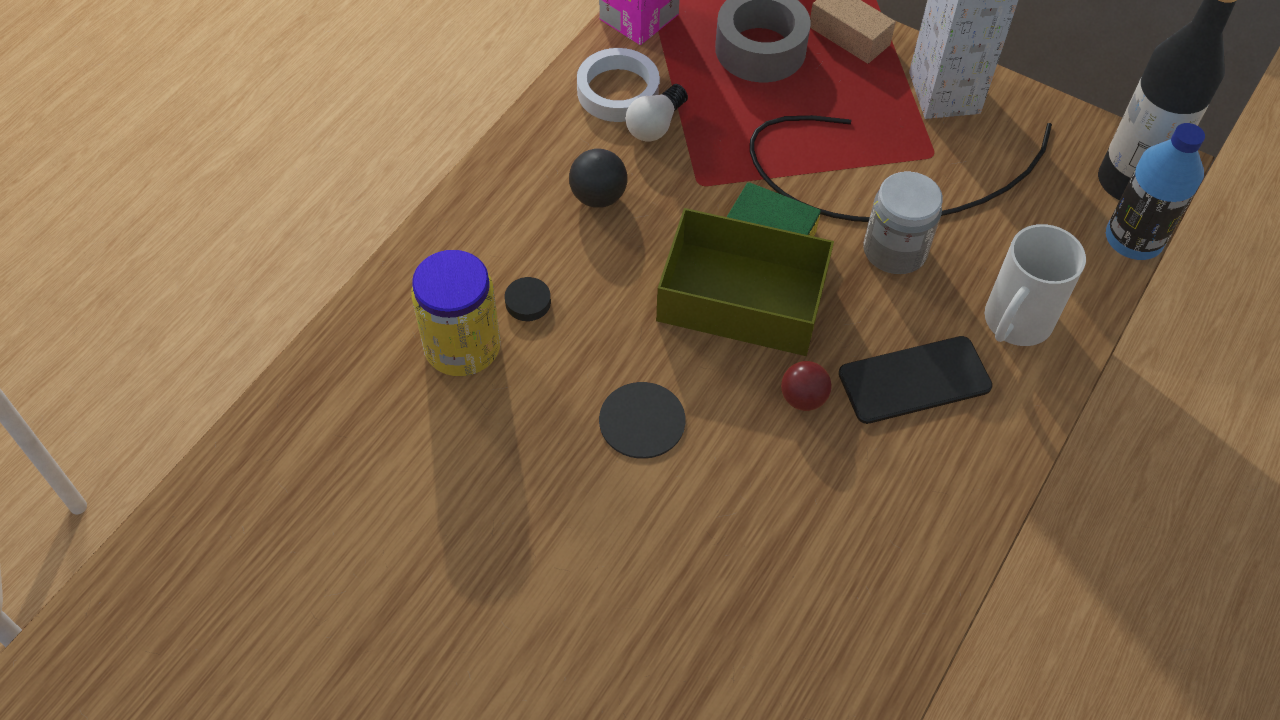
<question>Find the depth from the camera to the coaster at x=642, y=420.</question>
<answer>About 1.36m.</answer>
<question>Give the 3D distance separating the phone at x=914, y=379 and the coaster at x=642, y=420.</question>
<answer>roughly 0.29m</answer>
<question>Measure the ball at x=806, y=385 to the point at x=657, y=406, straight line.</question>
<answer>Close to 0.16m.</answer>
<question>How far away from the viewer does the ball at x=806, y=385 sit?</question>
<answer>Around 1.33m.</answer>
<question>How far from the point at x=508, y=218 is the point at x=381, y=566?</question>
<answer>Looks like 0.44m.</answer>
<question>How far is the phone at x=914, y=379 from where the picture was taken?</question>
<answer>Its depth is about 1.39m.</answer>
